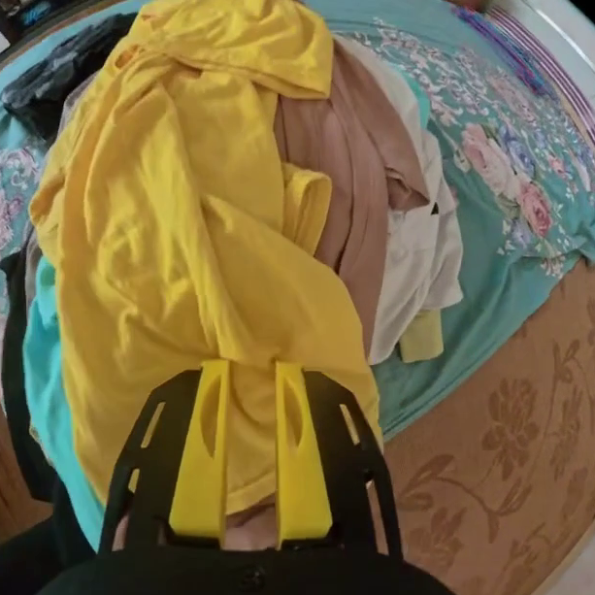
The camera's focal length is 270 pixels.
Query: Estimate depth: pixel <457, 488>. Answer in a sentence.
Result: Pixel <457, 488> appears at a camera distance of 38.0 cm.
Query: Measure how far pixel <468, 241> and pixel <391, 375> are from each other. Answer in a sentence.
Result: distance from pixel <468, 241> to pixel <391, 375> is roughly 29.2 cm
Query: What is the distance between the camera and pixel <435, 479>? Answer in a sentence.
Result: From where the picture was taken, pixel <435, 479> is about 37.8 cm away.
Query: Where along the depth axis is pixel <406, 531>, counting from the camera? Answer in a sentence.
Result: The z-distance from the camera to pixel <406, 531> is 35.3 cm.
Query: Is the separation between pixel <391, 375> and the camera under 23 cm? Answer yes or no.
Result: no
